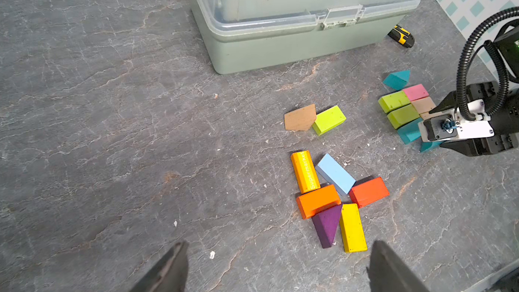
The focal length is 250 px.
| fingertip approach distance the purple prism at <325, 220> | 7.1 in |
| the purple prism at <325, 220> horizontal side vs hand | right |
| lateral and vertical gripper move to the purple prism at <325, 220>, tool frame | 2.5 in to the right, 7.0 in down |
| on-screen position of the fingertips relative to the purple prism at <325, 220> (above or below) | below |
